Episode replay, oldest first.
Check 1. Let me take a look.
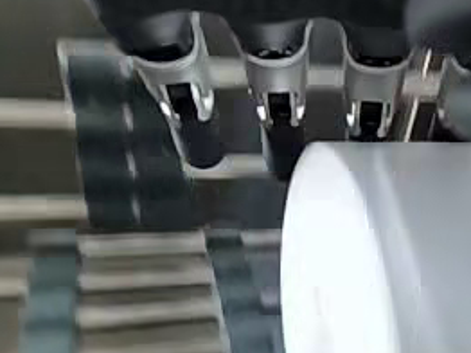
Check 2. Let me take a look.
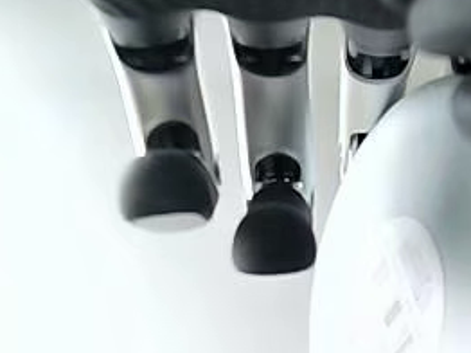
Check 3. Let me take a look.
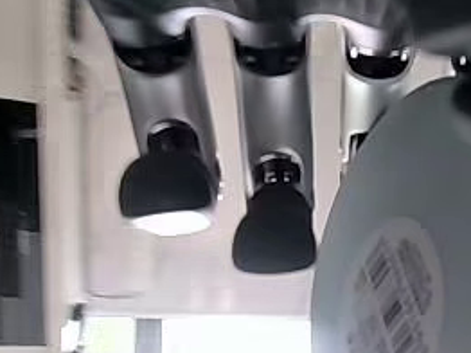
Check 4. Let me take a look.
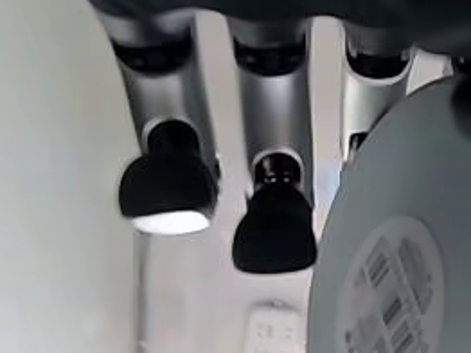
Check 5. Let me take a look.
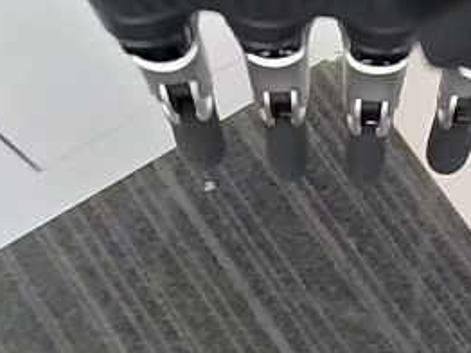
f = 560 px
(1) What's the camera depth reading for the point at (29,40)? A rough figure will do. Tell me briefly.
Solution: 508 millimeters or so.
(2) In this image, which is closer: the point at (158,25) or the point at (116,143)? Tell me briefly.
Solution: That would be the point at (158,25).
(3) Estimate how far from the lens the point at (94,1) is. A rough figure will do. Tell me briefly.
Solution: 107 millimeters from the camera.
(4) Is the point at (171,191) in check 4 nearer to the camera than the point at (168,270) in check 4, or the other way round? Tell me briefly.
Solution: The point at (171,191) in check 4 is nearer the lens.
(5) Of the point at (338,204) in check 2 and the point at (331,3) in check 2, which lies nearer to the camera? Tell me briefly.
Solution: The point at (331,3) in check 2 is closest.
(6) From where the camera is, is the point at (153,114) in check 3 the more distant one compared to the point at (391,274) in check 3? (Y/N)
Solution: Y.
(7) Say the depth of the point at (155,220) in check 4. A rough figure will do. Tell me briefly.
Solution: Maybe 130 millimeters.
